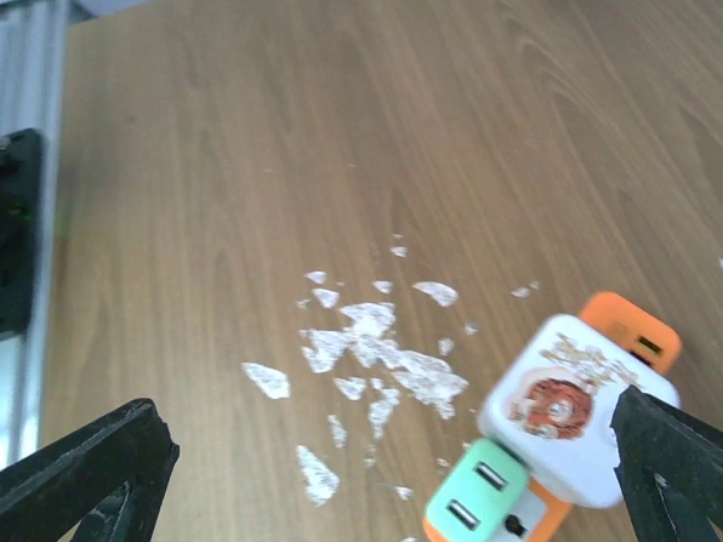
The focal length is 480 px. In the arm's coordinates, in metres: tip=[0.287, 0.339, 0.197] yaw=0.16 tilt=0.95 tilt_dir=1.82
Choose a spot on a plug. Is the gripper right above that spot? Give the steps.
Plug: at (470, 506)
Going straight down, the gripper lands at: (435, 476)
Offset right in the picture: about 0.016 m
Offset up in the picture: about -0.015 m
Picture right, in the arm's axes = (cos(yaw), sin(yaw)) = (cos(0.16), sin(0.16)) = (0.987, 0.159)
Picture up, in the arm's axes = (-sin(yaw), cos(yaw)) = (-0.159, 0.987)
Move = offset right * picture right + offset up * picture up = 0.016 * (0.987, 0.159) + (-0.015) * (-0.159, 0.987) = (0.018, -0.012) m
New position = tip + move = (0.287, 0.339) + (0.018, -0.012) = (0.305, 0.327) m
Distance to move = sqrt(0.018^2 + (-0.012)^2) = 0.022 m
Lined up (within 0.02 m)? 0.022 >= 0.02, so no
